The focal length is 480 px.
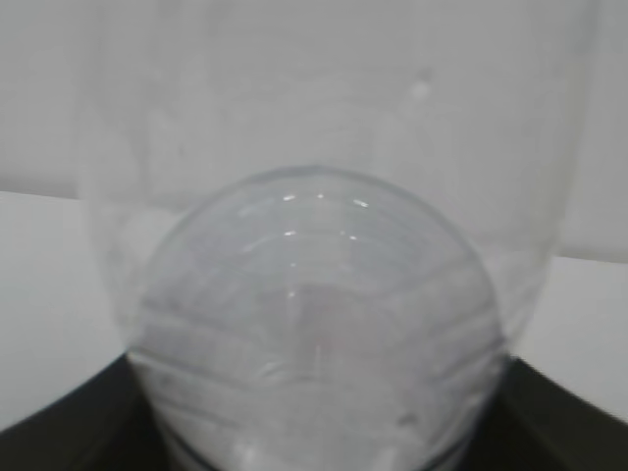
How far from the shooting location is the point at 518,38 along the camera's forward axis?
338mm

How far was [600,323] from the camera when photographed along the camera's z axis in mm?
349

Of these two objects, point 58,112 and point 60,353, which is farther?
point 58,112

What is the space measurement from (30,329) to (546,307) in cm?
35.7

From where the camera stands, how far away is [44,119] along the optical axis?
0.412m

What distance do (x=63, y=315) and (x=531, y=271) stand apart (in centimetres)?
34.6

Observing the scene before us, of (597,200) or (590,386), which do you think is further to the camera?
(597,200)

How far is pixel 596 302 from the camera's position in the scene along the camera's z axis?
36.6 cm

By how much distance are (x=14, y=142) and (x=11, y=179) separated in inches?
1.65

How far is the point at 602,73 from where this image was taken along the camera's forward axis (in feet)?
1.126

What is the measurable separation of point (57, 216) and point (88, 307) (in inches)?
4.67

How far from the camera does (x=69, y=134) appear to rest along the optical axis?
418 millimetres

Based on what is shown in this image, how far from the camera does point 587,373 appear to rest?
1.026 feet

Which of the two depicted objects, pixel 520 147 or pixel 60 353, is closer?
pixel 60 353

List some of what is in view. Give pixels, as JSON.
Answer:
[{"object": "bottle", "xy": [314, 293]}]

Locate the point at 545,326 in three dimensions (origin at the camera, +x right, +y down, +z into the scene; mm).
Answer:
(162, 77, 343)

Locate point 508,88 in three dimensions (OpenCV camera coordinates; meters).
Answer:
(0.140, -0.094, 0.353)

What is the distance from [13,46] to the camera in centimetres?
37.7
